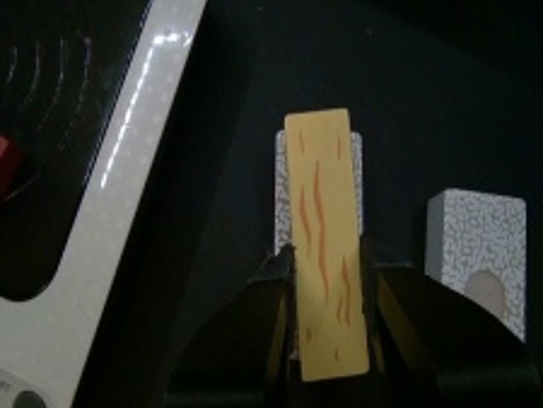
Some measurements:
Q1. Can you tell how far the egg block at (327, 235) is from the camera? (in m) Leave out the unit.
A1. 0.135

Q2. I need the width of the egg block at (327, 235). (in m) Leave out the unit.
A2. 0.023

